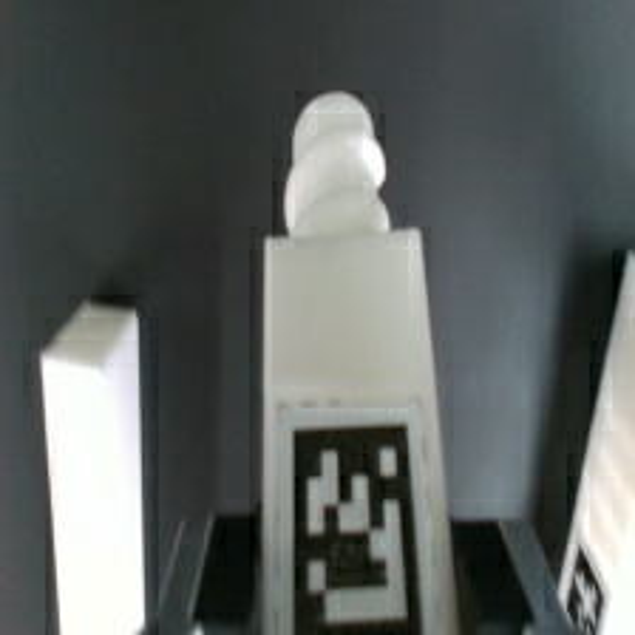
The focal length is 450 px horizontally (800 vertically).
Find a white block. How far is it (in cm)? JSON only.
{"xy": [92, 367], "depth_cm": 15.0}
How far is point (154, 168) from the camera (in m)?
0.166
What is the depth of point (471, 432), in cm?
18.5
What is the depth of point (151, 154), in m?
0.165
